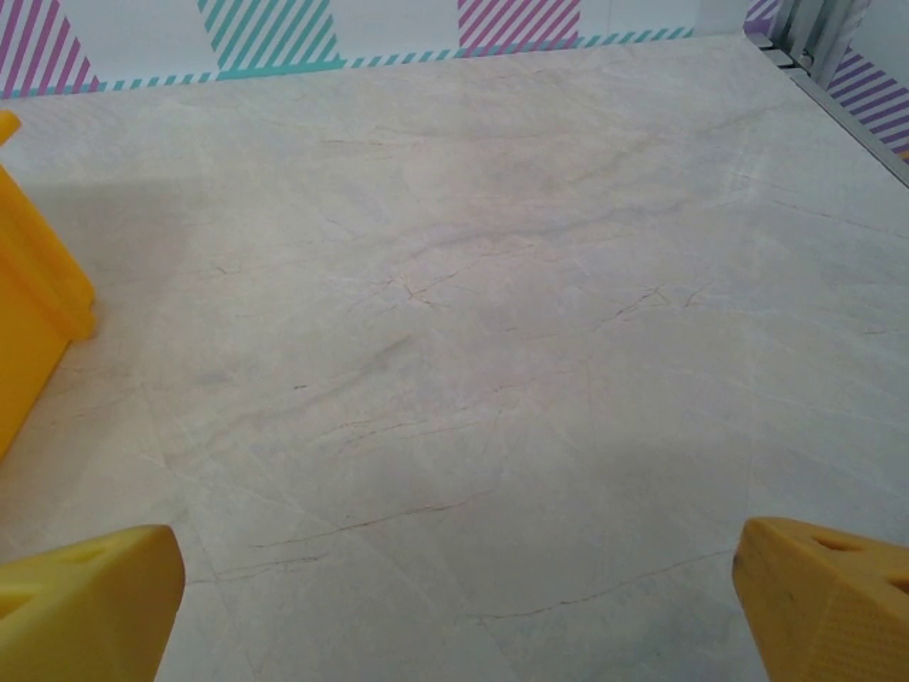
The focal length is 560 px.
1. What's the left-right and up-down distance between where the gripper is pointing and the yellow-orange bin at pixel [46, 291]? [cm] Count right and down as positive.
-14.5, -0.2
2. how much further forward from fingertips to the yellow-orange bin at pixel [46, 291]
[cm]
11.6
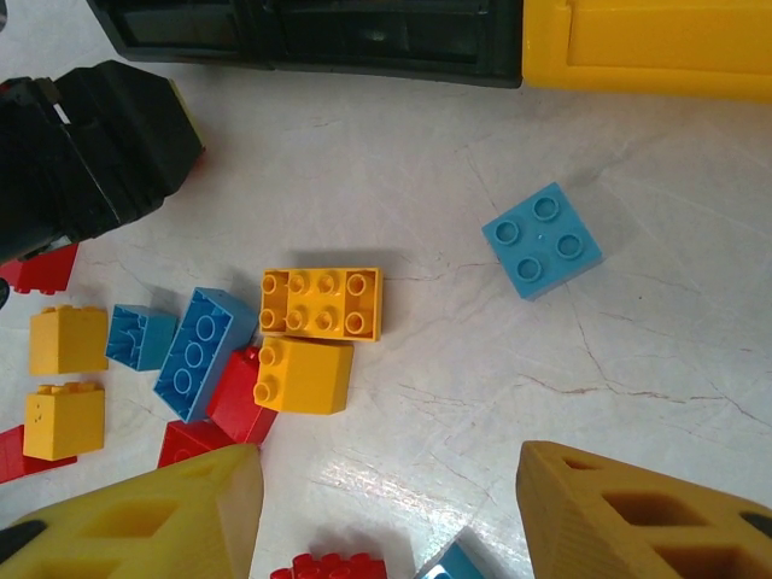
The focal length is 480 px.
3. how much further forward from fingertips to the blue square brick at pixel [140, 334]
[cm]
17.2
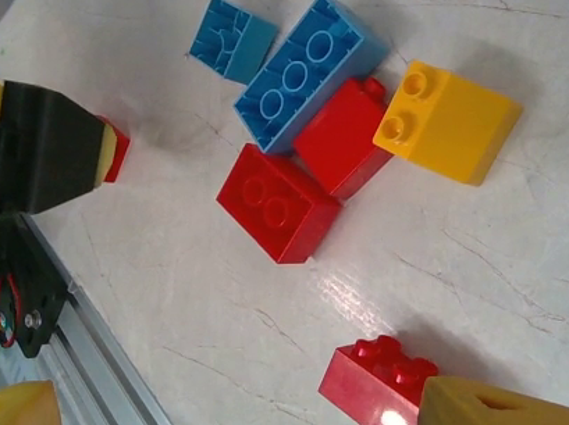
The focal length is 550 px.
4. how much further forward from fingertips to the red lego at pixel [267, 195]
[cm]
14.7
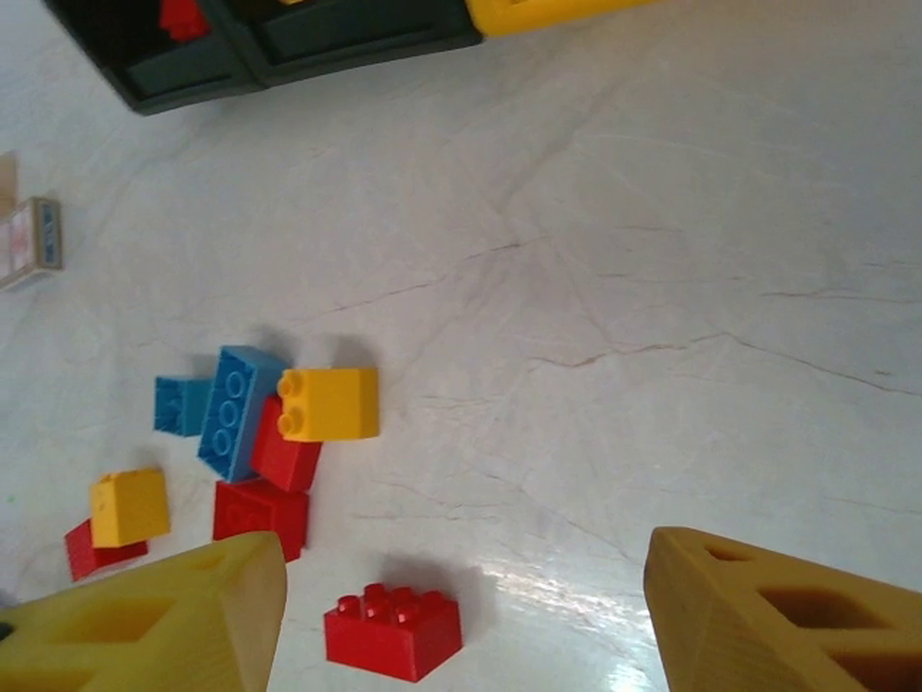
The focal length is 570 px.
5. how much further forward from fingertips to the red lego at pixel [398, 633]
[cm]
7.5
